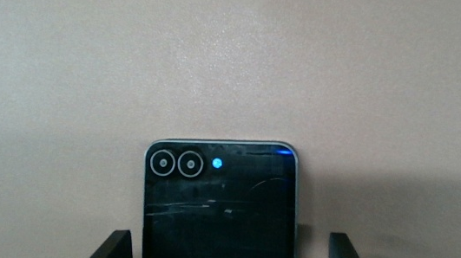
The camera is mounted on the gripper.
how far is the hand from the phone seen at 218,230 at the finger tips That's about 0.6 inches.
